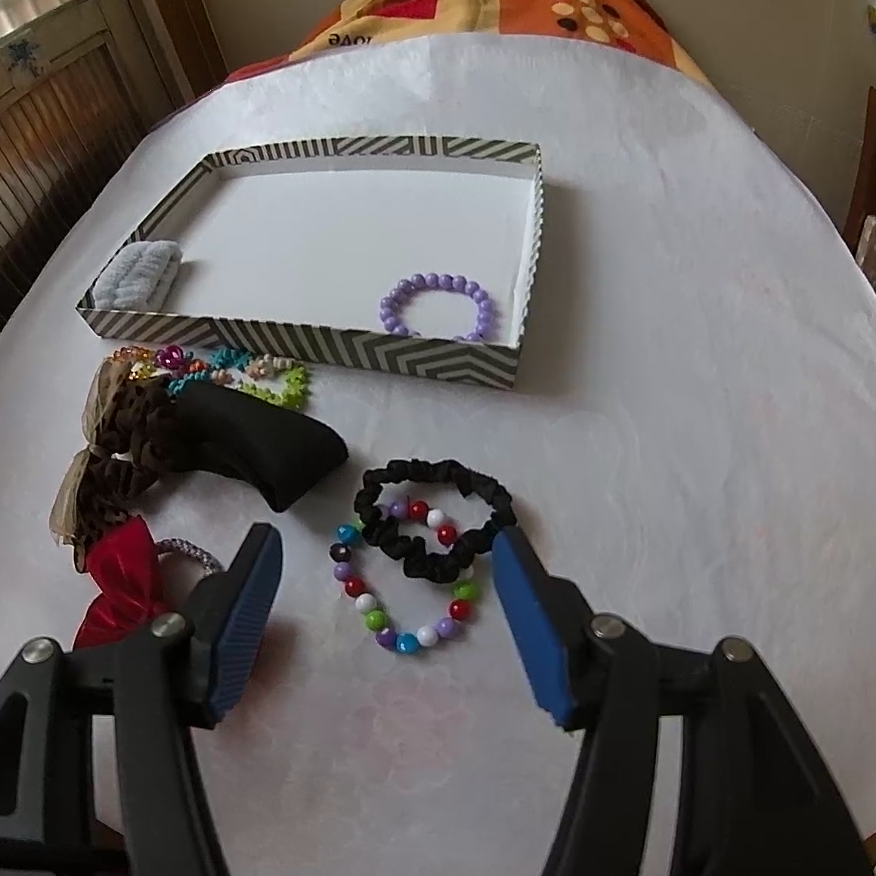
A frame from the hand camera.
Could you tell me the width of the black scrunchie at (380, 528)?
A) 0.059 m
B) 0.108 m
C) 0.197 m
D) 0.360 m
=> A
